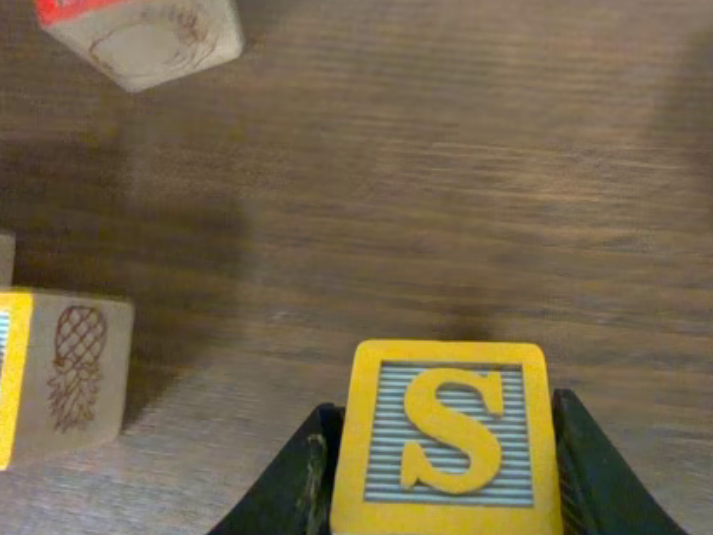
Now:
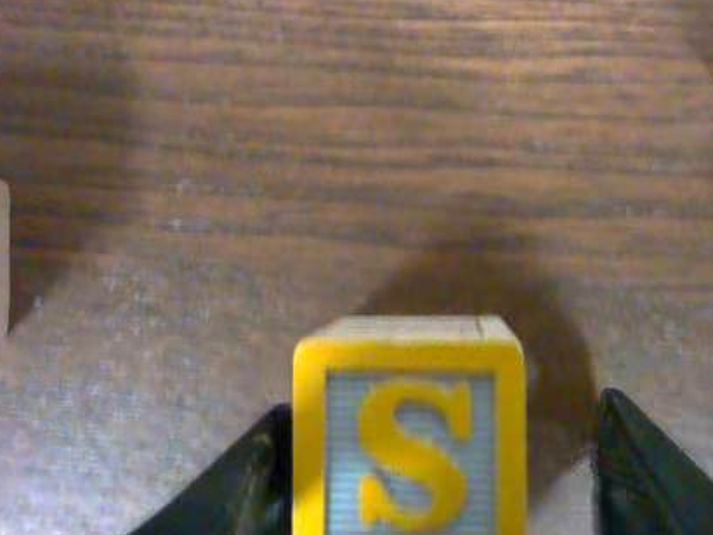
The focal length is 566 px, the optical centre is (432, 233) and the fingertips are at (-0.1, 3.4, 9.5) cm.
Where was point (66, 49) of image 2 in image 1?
[192, 195]
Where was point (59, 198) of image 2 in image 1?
[174, 320]
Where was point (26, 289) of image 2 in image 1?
[137, 397]
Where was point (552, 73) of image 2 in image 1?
[599, 241]
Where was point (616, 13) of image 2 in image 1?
[653, 193]
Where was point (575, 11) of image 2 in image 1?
[618, 189]
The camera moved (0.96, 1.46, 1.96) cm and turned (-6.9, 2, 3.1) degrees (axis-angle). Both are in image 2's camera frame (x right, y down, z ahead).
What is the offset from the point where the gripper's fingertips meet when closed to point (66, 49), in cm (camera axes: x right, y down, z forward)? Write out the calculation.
Same point in image 1: (192, 195)
Lens distortion: small
Corrected for the turn = (192, 195) rotated by (6.9, -2, -3.1) degrees = (161, 139)
Parallax in x = 161 − 66 = 95 px
Pixels from centre = 161 − 432 = -271 px
Depth = (focal length × move right − pixels from centre × move ahead) ÷ parallax = (566 × 0.96 − (-271) × 1.96) ÷ 95 = (543.36 − (-531.16)) ÷ 95 = 1074.52 ÷ 95 = 11.3 cm
Right of the camera = (x − centre x) × depth ÷ focal length = (66 − 432) × 11.3 ÷ 566 = -7.3 cm
Down from the camera = (y − centre y) × depth ÷ focal length = (49 − 233) × 11.3 ÷ 566 = -3.7 cm
Offset = (right, down, depth) − fingertips = (-7.3, -3.7, 11.3) − (-0.1, 3.4, 9.5) = (-7.2, -7.1, 1.8) cm
Between the fingers? no
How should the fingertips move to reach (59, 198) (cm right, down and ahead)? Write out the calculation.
Same point in image 1: (174, 320)
Lens distortion: small
Corrected for the turn = (174, 320) rotated by (6.9, -2, -3.1) degrees = (157, 266)
Parallax in x = 157 − 59 = 98 px
Pixels from centre = 157 − 432 = -275 px
Depth = (focal length × move right − pixels from centre × move ahead) ÷ parallax = (566 × 0.96 − (-275) × 1.96) ÷ 98 = (543.36 − (-539)) ÷ 98 = 1082.36 ÷ 98 = 11.0 cm
Right of the camera = (x − centre x) × depth ÷ focal length = (59 − 432) × 11.0 ÷ 566 = -7.2 cm
Down from the camera = (y − centre y) × depth ÷ focal length = (198 − 233) × 11.0 ÷ 566 = -0.7 cm
Offset = (right, down, depth) − fingertips = (-7.2, -0.7, 11.0) − (-0.1, 3.4, 9.5) = (-7.1, -4.1, 1.5) cm
Between the fingers? no
